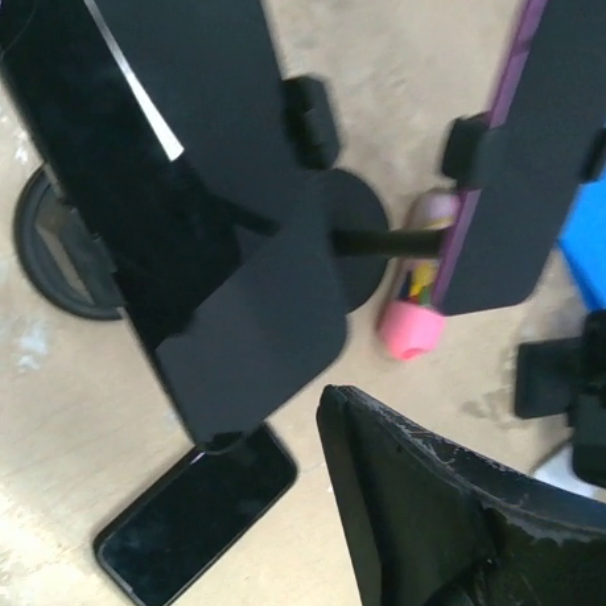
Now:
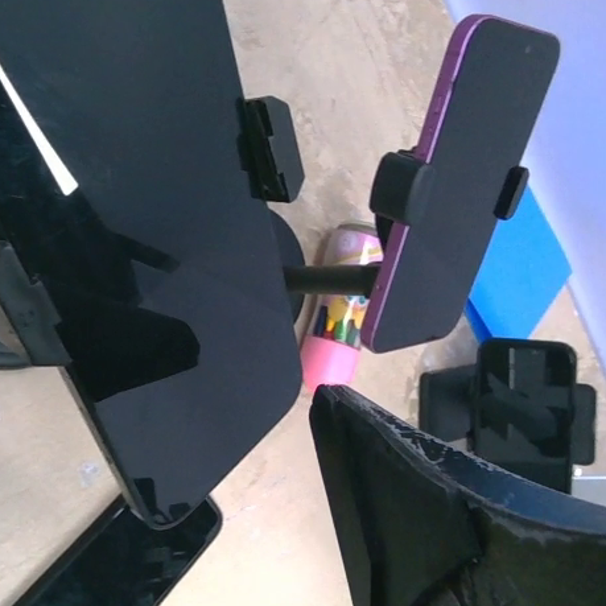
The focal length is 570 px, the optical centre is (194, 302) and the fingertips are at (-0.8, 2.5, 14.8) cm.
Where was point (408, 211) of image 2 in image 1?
[476, 175]
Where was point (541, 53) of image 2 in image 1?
out of view
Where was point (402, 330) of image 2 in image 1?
[474, 295]
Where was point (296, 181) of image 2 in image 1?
[332, 151]
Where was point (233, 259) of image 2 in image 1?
[275, 223]
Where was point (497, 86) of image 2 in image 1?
[578, 44]
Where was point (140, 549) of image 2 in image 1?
[219, 490]
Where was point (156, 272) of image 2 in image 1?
[203, 234]
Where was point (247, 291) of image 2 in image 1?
[289, 253]
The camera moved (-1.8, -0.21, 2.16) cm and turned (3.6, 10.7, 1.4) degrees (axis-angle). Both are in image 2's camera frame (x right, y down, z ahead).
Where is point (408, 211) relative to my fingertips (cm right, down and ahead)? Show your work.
In image 1: (476, 175)
Lens distortion: small
Corrected for the turn = (476, 175) rotated by (-3.6, -10.7, -1.4) degrees = (349, 215)
Shift in x = 349 - 408 = -59 px
Pixels from centre = 349 - 194 = 155 px
Depth = (focal length * move right - pixels from centre * move ahead) / shift = (570 * (-1.8) - 155 * 2.16) / (-59) = (-1026 - 334.8) / (-59) = -1360.8 / (-59) = 23.1 cm
Right of the camera = (x - centre x) * depth / focal length = (408 - 194) * 23.1 / 570 = 8.7 cm
Down from the camera = (y - centre y) * depth / focal length = (211 - 302) * 23.1 / 570 = -3.7 cm
From the fingertips = (right, down, depth) - fingertips = (8.7, -3.7, 23.1) - (-0.8, 2.5, 14.8) = (9.5, -6.2, 8.3) cm
Would closing now pinch that exact spot? no
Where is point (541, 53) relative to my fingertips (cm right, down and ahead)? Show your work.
In image 1: out of view, so can't triangulate
Depth by eye: about 23.3 cm
Right of the camera: about 14.4 cm
Down from the camera: about -10.3 cm
From the fingertips = (right, down, depth) - fingertips = (14.4, -10.3, 23.3) - (-0.8, 2.5, 14.8) = (15.2, -12.8, 8.5) cm
Would closing now pinch that exact spot? no
